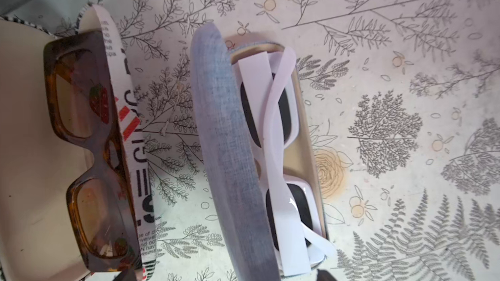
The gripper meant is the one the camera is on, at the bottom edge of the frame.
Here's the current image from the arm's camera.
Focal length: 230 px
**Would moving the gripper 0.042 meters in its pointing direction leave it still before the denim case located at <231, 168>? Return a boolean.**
False

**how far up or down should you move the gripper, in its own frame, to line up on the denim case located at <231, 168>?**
Up: 0.038 meters

